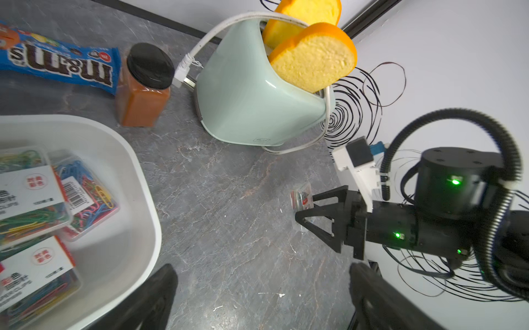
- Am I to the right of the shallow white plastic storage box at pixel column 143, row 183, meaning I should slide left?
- Yep.
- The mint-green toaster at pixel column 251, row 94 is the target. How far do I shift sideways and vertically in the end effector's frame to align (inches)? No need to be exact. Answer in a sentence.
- It's 1 in left and 2 in up in the gripper's frame.
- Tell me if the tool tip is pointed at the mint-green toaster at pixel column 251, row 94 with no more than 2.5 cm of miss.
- Nope.
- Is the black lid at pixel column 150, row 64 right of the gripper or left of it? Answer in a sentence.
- Horizontally, the black lid at pixel column 150, row 64 is offset from the gripper to the left.
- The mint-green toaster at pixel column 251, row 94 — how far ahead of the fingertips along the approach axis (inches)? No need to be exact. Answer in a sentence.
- The fingertips would draw even with the mint-green toaster at pixel column 251, row 94 after a forward move of 8 in.
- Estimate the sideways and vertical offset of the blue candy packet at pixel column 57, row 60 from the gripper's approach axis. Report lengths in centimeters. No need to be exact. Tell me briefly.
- Move 23 cm left and 10 cm up.
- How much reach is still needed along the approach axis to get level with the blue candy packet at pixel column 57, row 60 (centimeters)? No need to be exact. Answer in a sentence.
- The along-axis distance from the fingertips to the blue candy packet at pixel column 57, row 60 works out to 17 cm.
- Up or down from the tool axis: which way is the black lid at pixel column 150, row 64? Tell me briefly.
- Move the gripper up.
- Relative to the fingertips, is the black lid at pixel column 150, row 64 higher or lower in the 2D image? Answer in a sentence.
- The black lid at pixel column 150, row 64 is higher in the 2D image.
